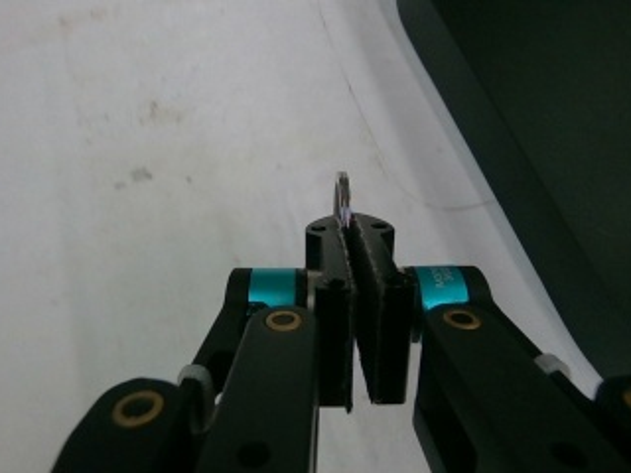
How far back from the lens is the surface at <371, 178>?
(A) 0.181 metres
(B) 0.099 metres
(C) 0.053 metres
(A)
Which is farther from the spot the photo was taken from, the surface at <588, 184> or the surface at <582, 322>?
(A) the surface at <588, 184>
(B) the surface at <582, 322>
(A)
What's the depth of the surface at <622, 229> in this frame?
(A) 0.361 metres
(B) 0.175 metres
(B)
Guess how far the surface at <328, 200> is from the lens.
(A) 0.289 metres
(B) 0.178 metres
(B)
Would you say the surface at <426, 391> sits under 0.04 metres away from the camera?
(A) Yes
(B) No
(B)
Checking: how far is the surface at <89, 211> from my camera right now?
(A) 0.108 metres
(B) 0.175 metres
(B)
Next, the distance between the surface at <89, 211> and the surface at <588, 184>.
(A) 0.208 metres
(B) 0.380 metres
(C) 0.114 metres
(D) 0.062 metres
(A)
